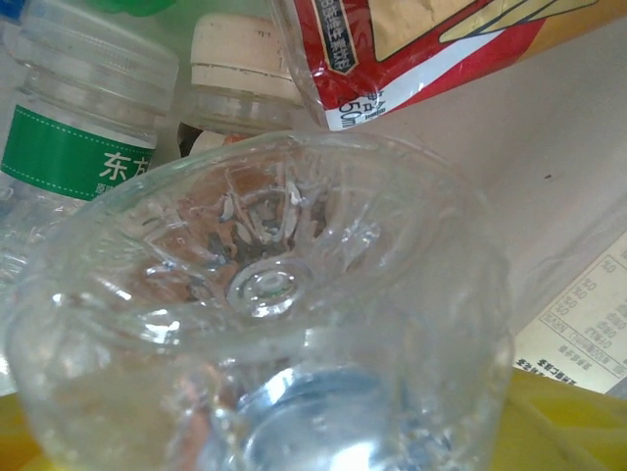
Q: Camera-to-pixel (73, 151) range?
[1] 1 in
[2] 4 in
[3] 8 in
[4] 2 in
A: [2] 4 in
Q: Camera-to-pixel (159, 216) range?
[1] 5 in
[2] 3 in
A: [1] 5 in
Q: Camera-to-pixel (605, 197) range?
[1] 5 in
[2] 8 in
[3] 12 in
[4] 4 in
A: [4] 4 in
